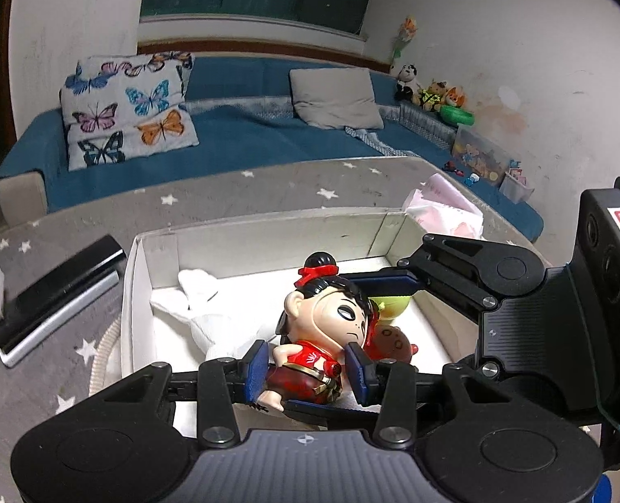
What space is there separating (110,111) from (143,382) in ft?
4.690

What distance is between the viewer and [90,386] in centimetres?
18.5

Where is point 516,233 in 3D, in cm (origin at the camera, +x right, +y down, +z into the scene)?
(45.2, -4.8, 55.3)

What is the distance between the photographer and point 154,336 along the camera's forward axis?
234 millimetres

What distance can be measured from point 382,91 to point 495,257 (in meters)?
2.362

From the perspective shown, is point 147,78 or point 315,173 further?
point 147,78

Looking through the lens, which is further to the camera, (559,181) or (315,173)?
(559,181)

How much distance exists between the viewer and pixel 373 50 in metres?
2.412

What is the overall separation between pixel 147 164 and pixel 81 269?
1.025 meters

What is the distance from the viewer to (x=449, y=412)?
0.228ft

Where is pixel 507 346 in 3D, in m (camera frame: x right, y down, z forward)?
(0.092, 0.042, 0.114)

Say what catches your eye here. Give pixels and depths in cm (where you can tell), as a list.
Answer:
- white cloth [199,309]
- grey star-patterned table cover [223,195]: 41.9 cm
- white box [264,236]: 28.3 cm
- brown toy [391,340]: 19.9 cm
- pink tissue pack [444,212]: 37.7 cm
- butterfly cushion [130,110]: 107.6 cm

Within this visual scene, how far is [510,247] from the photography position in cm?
15.6

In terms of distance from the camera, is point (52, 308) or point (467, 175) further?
point (467, 175)

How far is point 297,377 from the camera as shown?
14.5cm

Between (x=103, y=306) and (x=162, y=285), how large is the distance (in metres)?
0.067

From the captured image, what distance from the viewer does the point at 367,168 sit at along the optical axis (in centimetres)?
58.9

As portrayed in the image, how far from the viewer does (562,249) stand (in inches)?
60.56
